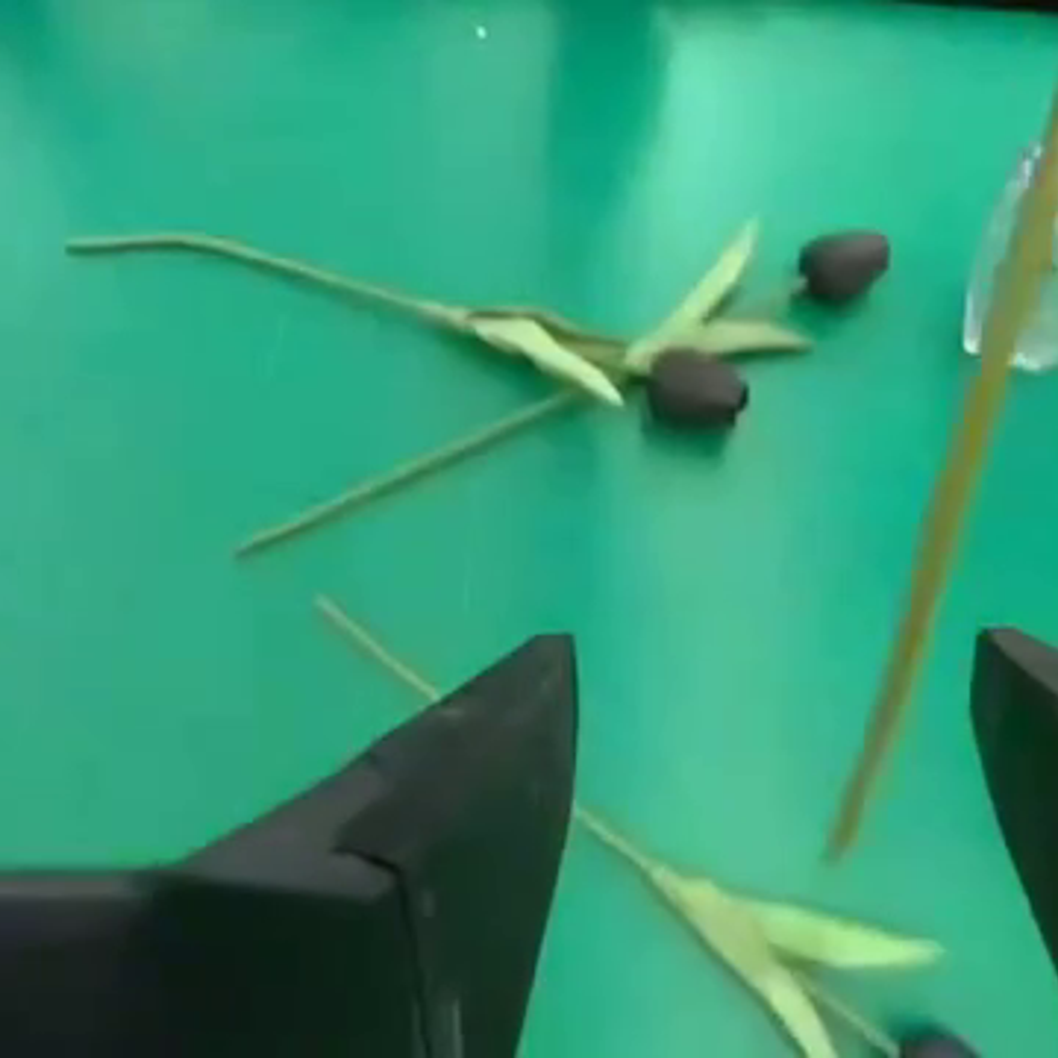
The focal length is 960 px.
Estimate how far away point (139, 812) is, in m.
0.379
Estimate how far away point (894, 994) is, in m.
0.381
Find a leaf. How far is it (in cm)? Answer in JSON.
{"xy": [509, 333], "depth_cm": 46.6}
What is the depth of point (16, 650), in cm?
39.9
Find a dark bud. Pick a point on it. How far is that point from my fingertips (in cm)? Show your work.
Where the fingertips would meet: at (766, 691), depth ≈ 10.9 cm
Dark bud: at (847, 254), depth ≈ 49.0 cm
Forward = object depth - fingertip depth = 49.0 - 10.9 = 38.1 cm
Right of the fingertips ≈ 7.9 cm
Down from the fingertips ≈ -15.9 cm
Total distance = sqrt(forward^2 + right^2 + down^2) = sqrt(38.1^2 + 7.9^2 + (-15.9)^2) = 42.0 cm
